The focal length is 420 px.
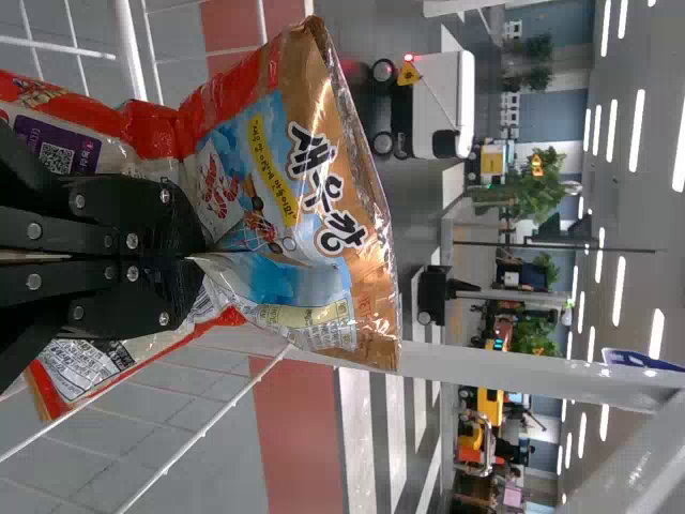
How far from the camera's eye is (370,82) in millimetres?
3301

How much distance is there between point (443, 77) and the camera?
9.734ft

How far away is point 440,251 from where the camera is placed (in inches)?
226.61

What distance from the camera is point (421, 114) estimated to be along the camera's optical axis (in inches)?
120.37

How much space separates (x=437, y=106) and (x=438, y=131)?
17.4 cm

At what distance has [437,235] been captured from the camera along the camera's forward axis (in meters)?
5.691

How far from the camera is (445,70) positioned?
295.6cm

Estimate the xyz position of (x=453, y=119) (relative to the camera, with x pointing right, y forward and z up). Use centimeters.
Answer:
(74.8, 297.5, 95.8)

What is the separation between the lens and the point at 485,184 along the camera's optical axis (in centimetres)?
761.4

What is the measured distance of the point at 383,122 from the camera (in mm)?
3488

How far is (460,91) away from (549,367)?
3046 millimetres

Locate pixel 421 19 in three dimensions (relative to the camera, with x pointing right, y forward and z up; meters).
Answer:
(0.798, 4.530, 2.546)

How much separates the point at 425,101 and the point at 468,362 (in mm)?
3081
